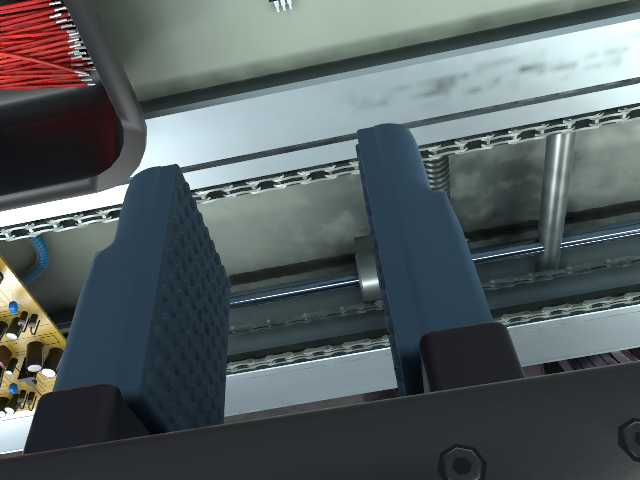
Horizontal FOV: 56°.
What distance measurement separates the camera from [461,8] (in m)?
0.25

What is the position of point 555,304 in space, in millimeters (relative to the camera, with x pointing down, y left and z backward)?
(40, -147, -378)

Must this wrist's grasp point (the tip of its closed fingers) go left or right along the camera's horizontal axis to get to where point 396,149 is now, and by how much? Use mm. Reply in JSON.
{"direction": "right", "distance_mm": 21}

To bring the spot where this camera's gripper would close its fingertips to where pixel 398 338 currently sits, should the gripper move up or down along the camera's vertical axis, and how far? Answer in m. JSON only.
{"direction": "down", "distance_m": 0.019}

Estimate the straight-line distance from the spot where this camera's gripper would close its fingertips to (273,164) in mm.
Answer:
156

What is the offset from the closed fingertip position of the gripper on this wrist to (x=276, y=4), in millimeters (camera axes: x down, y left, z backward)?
(-87, 10, -107)

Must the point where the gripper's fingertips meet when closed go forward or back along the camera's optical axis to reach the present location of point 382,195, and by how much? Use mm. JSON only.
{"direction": "back", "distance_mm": 30}

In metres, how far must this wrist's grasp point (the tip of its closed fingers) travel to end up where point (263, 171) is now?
0.16

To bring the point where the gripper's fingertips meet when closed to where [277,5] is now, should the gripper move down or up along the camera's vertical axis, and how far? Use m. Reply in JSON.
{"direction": "up", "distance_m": 0.087}

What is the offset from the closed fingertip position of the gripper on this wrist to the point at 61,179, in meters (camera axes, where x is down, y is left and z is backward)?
(-0.018, 0.093, -0.102)

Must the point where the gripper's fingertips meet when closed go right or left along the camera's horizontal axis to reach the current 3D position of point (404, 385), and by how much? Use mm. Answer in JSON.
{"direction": "right", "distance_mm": 19}

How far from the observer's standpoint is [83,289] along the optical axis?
9.8 centimetres

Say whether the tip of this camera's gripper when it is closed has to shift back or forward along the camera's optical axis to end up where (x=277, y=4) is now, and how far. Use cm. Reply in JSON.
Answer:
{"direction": "forward", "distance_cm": 10.7}

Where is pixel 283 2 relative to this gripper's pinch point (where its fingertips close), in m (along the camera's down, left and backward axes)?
(-0.088, 0.007, -0.106)

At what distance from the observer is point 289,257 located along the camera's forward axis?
0.44 metres

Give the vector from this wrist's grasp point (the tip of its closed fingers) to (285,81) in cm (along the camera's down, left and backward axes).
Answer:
(-6.3, 0.8, -12.9)

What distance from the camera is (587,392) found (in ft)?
0.21
